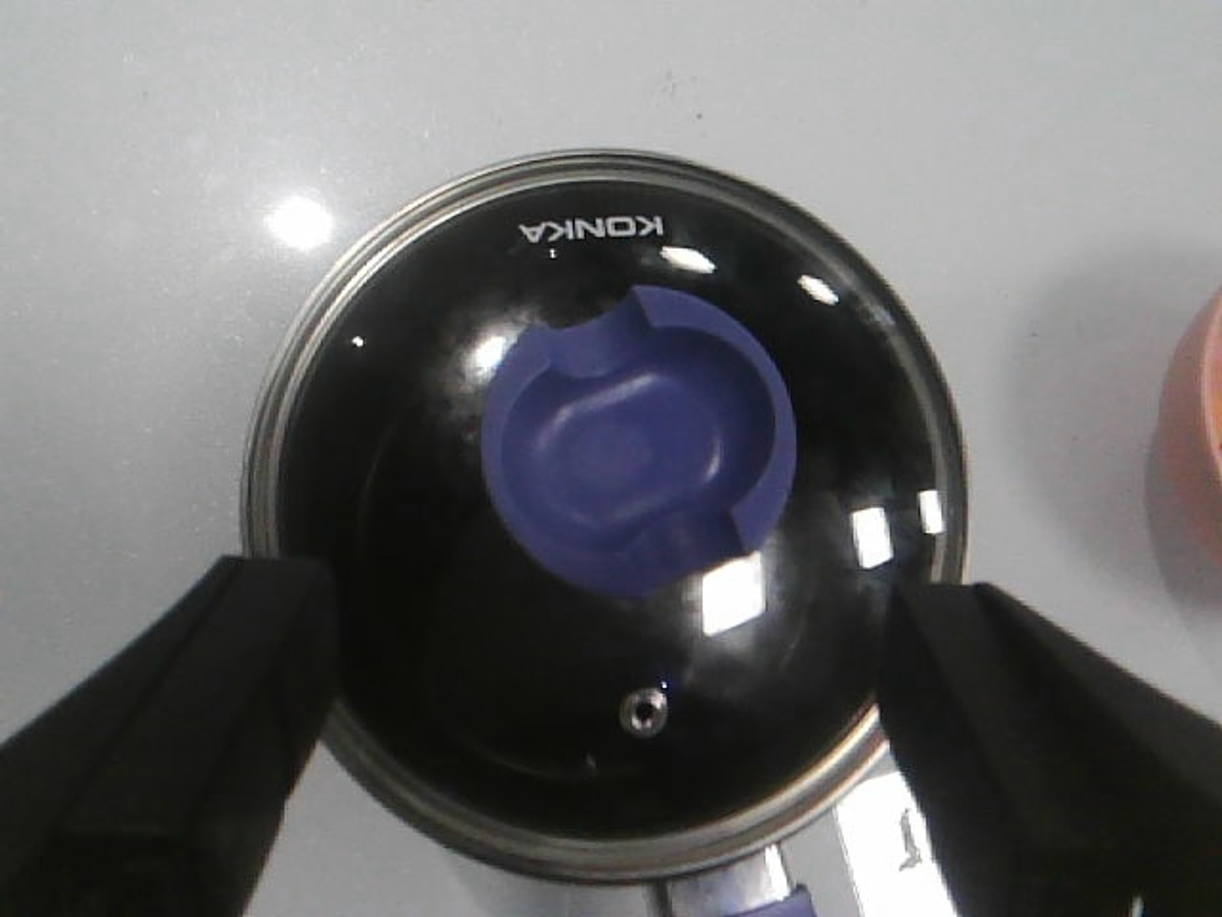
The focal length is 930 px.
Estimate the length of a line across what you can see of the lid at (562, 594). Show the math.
Real size: about 17.6 cm
Opposite edges: (453, 843), (743, 184)
Size in the image = sqrt((743 - 453)^2 + (843 - 184)^2) = 720 px
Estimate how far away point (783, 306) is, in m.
0.235
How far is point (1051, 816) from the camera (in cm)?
7.1
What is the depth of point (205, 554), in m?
0.301
